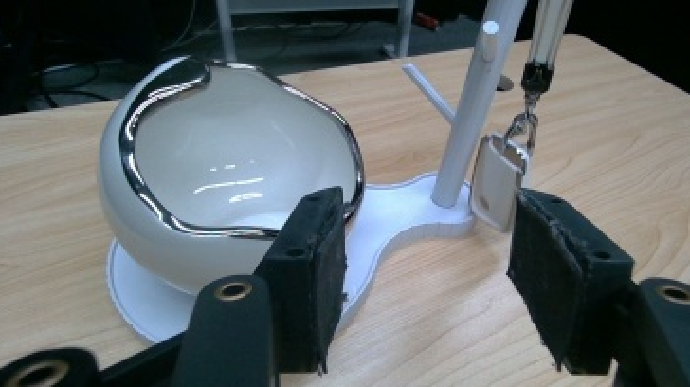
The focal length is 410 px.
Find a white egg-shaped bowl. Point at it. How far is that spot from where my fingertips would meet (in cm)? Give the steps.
Where the fingertips would meet: pixel (425, 224), depth ~ 11.4 cm
White egg-shaped bowl: pixel (224, 145), depth ~ 26.1 cm
Ahead = object depth - fingertip depth = 26.1 - 11.4 = 14.7 cm
Right of the fingertips ~ -11.5 cm
Down from the fingertips ~ -4.1 cm
Straight-line distance = sqrt(ahead**2 + right**2 + down**2) = sqrt(14.7**2 + (-11.5)**2 + (-4.1)**2) = 19.1 cm
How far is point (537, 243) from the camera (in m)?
0.091
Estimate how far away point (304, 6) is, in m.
1.564
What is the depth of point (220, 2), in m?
1.368
